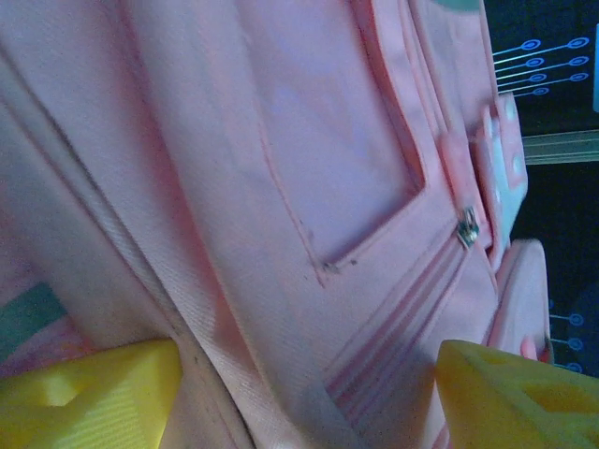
How much distance separates the camera from the surface at column 273, row 302?
A) 12.5 centimeters B) 21.6 centimeters C) 7.2 centimeters
C) 7.2 centimeters
How much distance separates the camera from the surface at column 34, row 226?
A) 6.6 centimeters B) 3.1 centimeters
A) 6.6 centimeters
How much distance separates the camera from the surface at column 276, row 87?
A) 17.1 centimeters B) 5.4 centimeters C) 9.6 centimeters D) 3.0 centimeters
C) 9.6 centimeters
How much distance separates the camera from the surface at column 125, row 84?
A) 9.8 centimeters B) 6.5 centimeters
B) 6.5 centimeters
How much distance separates the camera from the surface at column 2, row 263?
A) 4.7 centimeters B) 3.3 centimeters C) 6.8 centimeters
C) 6.8 centimeters
How much distance separates the camera from the surface at column 132, row 406?
A) 1.4 centimeters B) 6.7 centimeters C) 3.1 centimeters D) 14.6 centimeters
B) 6.7 centimeters
How much distance lies between the surface at column 132, row 406 and the surface at column 34, row 226, point to point?
A) 3.8 centimeters B) 6.2 centimeters
A) 3.8 centimeters
Work out how far the surface at column 137, row 45 is from the camera's viewpoint.
A) 2.9 centimeters B) 4.3 centimeters C) 6.2 centimeters
C) 6.2 centimeters
